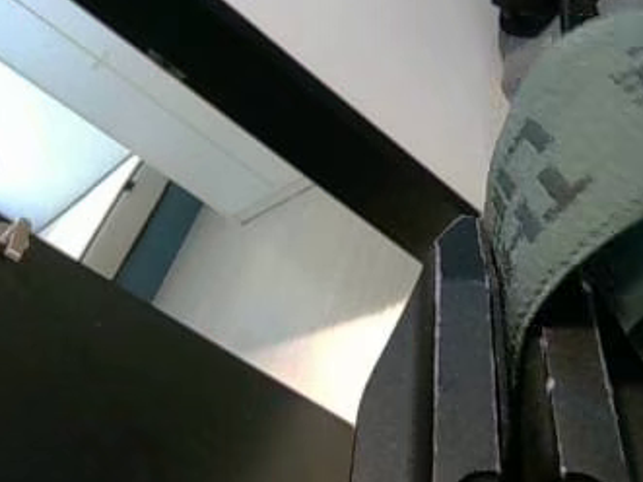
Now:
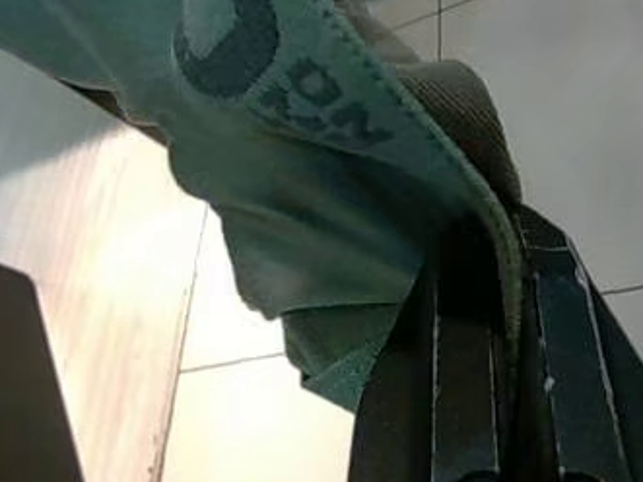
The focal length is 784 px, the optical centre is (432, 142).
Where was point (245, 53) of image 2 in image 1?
on the gripper
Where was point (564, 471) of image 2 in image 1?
on the gripper
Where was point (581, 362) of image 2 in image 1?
on the gripper
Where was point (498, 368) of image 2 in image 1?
on the gripper
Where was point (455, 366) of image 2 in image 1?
on the gripper
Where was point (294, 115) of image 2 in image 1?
on the gripper
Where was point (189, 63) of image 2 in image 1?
on the gripper
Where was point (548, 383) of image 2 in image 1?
on the gripper
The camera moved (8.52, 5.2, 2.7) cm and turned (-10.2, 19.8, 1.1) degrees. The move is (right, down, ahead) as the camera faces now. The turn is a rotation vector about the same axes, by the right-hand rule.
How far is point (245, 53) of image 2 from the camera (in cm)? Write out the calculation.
Same point in image 1: it moves with the camera, so can't triangulate
Depth by eye: about 8.3 cm
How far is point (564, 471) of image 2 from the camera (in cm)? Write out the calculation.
Same point in image 1: it moves with the camera, so can't triangulate
Depth by eye: about 6.4 cm
